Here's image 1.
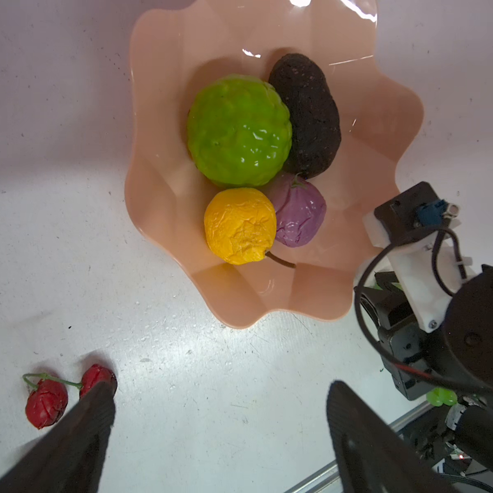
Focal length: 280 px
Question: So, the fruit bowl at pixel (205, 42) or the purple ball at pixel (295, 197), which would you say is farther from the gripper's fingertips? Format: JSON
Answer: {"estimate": "fruit bowl"}

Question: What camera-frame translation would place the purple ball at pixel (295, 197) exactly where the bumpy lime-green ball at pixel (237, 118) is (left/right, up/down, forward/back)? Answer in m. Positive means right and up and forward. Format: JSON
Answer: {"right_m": -0.047, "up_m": 0.041, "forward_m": -0.036}

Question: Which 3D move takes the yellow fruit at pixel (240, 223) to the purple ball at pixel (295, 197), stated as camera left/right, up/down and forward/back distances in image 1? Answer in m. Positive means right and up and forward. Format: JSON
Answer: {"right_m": 0.044, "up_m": 0.020, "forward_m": 0.027}

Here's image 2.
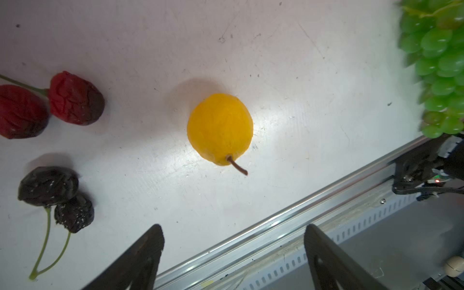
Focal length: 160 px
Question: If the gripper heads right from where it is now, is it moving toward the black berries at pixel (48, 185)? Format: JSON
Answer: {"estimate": false}

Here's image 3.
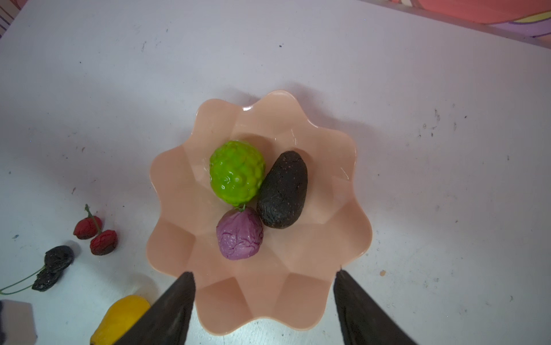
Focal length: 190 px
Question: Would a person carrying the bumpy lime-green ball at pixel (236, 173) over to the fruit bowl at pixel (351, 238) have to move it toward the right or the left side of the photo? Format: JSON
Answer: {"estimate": "right"}

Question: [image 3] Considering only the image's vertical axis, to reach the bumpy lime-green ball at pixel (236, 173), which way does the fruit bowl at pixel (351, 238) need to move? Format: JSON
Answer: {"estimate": "up"}

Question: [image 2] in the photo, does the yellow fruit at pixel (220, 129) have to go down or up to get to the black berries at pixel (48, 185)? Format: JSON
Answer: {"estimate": "down"}

